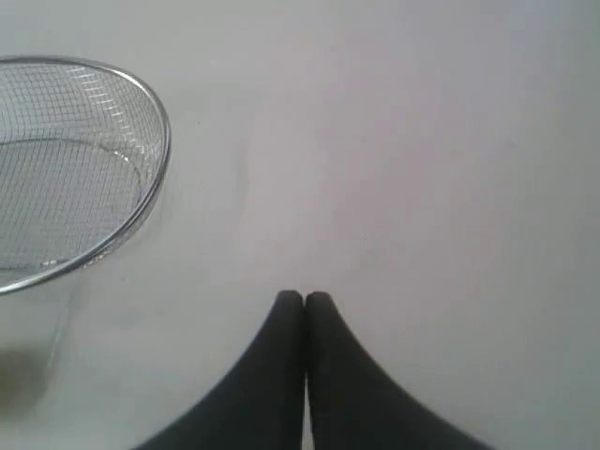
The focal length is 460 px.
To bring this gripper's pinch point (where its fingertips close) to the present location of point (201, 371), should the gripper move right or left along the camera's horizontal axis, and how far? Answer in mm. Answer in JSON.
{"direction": "left", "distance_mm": 68}

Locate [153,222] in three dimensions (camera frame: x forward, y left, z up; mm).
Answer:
(376, 118, -15)

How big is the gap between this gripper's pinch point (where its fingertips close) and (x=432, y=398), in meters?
0.207

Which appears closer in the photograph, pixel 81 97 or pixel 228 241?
pixel 228 241

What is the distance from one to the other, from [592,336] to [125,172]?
1.200 ft

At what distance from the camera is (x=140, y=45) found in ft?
1.575

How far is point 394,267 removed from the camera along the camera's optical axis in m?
0.332

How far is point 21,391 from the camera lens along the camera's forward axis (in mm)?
324

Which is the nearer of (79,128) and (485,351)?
(485,351)

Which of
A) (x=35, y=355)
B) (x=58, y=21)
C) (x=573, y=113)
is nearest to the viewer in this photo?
(x=35, y=355)

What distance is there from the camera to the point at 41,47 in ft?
1.634

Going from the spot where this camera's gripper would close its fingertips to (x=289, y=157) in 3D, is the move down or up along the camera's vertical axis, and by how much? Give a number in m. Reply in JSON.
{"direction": "up", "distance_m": 0.074}

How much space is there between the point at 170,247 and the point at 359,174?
16.1cm

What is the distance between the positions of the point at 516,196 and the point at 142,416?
304 mm

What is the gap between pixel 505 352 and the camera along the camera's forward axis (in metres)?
0.297

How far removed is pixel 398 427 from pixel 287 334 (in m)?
0.034

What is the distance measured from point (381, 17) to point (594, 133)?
0.216 m

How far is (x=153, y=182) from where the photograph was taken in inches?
12.44

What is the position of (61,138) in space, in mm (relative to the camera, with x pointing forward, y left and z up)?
(423, 215, 60)

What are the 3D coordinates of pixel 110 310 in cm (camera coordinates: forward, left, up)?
(34.5, 14.0, -7.9)

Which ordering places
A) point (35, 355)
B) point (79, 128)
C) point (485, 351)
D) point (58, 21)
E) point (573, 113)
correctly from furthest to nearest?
point (58, 21) > point (79, 128) > point (573, 113) > point (35, 355) > point (485, 351)

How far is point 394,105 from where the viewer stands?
40.0 centimetres

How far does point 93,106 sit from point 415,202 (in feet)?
0.993

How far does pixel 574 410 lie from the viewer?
277 mm

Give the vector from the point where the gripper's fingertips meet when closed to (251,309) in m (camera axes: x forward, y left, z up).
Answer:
(0.211, 0.035, -0.042)

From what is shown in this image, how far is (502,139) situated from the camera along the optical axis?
370mm

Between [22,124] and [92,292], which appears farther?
[22,124]
